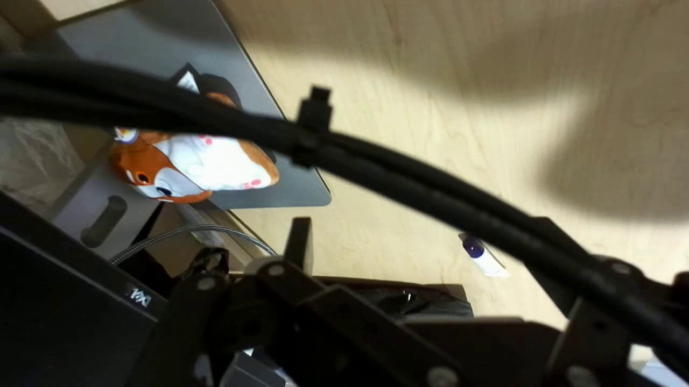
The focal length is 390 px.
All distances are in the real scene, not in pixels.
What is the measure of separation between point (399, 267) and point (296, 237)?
405 mm

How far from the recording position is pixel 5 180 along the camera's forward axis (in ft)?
1.31

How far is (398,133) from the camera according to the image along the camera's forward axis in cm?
32.7

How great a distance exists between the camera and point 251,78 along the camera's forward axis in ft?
1.00

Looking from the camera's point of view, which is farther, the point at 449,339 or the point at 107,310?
the point at 107,310

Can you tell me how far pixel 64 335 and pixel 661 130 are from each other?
408 mm

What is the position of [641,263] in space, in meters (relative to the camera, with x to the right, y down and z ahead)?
(0.296, 0.069, 0.397)

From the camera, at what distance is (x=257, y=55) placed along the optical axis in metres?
0.30

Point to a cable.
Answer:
(408,185)

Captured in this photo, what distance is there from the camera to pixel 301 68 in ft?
0.97

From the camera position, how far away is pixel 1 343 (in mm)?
213

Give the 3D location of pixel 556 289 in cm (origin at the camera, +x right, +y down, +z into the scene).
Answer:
(7.2, 3.3, 13.6)

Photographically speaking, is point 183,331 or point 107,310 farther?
point 107,310

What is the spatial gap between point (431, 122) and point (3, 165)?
415mm

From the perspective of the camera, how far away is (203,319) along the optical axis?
9.3cm

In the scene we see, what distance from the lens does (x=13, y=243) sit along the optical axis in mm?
208

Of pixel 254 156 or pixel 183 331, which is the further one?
pixel 254 156

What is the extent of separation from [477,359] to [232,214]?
0.45 metres
